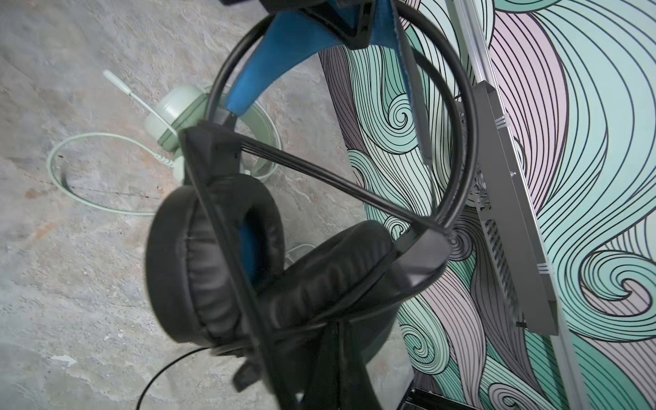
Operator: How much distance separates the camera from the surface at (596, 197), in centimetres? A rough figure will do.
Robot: It's roughly 41cm from the lens.
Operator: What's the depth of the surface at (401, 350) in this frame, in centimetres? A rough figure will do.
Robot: 70cm.
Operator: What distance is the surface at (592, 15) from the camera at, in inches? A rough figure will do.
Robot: Depth: 15in.
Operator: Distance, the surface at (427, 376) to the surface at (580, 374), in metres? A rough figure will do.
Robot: Close to 0.37m.
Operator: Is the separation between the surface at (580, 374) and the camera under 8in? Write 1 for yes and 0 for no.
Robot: 0
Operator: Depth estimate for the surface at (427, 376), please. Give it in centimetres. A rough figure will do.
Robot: 71cm from the camera.
